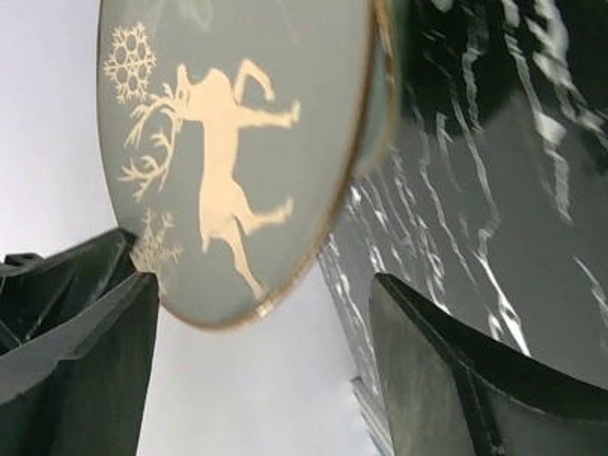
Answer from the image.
The gap from the gripper tips to the reindeer plate at (x=240, y=173) is around 0.083 metres.
